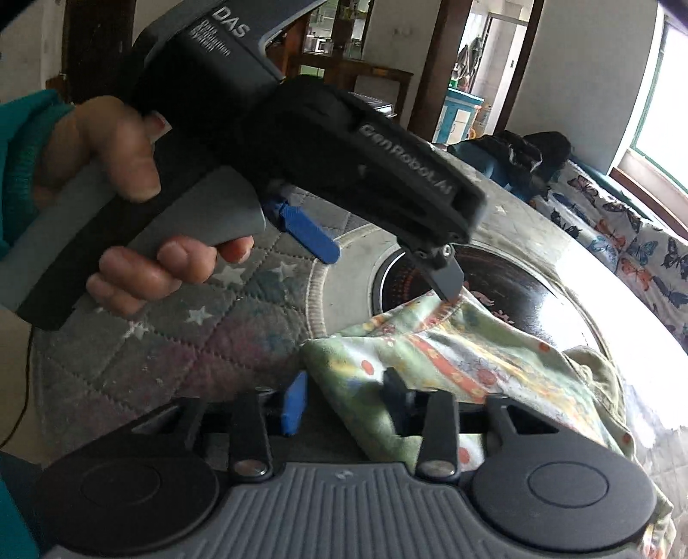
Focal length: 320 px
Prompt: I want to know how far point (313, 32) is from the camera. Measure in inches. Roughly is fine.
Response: 139in.

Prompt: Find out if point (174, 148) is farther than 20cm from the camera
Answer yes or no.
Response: No.

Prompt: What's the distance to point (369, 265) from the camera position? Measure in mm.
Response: 275mm.

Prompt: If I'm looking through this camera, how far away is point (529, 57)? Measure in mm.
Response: 1380mm.

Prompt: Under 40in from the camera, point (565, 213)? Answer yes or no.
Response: No.

